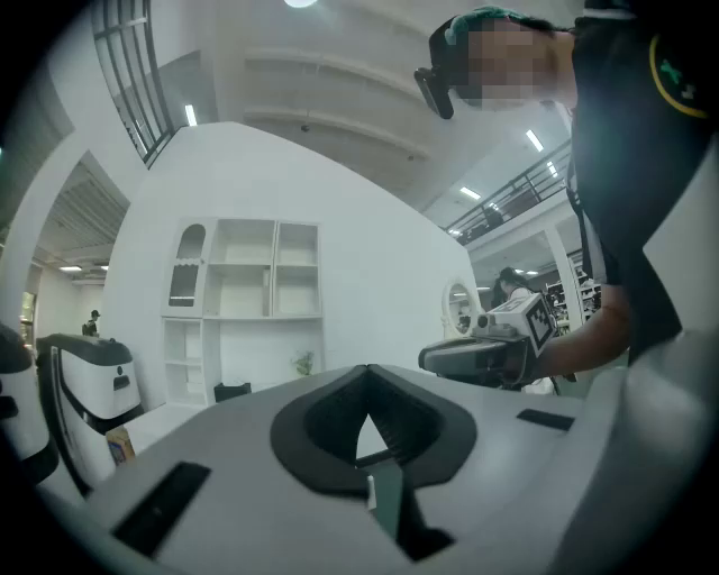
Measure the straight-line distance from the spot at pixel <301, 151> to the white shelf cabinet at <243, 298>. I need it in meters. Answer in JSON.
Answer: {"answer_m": 1.76}
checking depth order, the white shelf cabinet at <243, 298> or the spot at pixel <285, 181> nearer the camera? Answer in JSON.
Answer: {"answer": "white shelf cabinet at <243, 298>"}
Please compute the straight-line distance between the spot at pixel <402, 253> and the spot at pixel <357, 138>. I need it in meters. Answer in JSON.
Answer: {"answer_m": 4.88}
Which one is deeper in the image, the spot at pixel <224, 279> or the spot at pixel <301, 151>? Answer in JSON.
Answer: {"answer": "spot at pixel <301, 151>"}
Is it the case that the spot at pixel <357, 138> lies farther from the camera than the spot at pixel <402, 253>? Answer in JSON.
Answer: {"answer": true}
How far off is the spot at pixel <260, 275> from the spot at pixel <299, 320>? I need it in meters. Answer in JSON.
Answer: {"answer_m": 0.42}
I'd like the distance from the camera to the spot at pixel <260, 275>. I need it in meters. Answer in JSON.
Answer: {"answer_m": 1.09}
